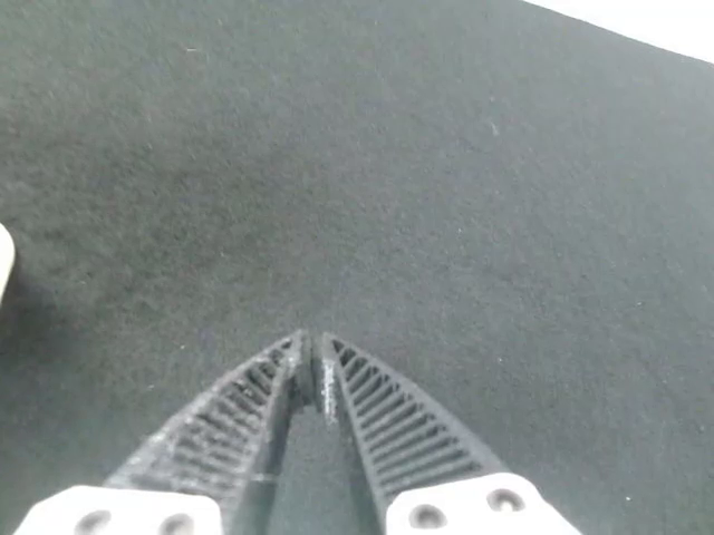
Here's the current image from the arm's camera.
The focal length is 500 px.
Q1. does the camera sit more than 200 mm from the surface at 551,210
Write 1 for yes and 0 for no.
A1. 1

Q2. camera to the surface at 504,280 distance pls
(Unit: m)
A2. 0.250 m

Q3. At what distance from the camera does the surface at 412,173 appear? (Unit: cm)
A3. 26.4 cm

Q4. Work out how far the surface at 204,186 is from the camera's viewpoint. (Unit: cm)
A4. 21.4 cm

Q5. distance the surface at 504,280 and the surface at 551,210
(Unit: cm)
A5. 6.5 cm

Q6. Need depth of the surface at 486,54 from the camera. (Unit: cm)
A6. 34.2 cm

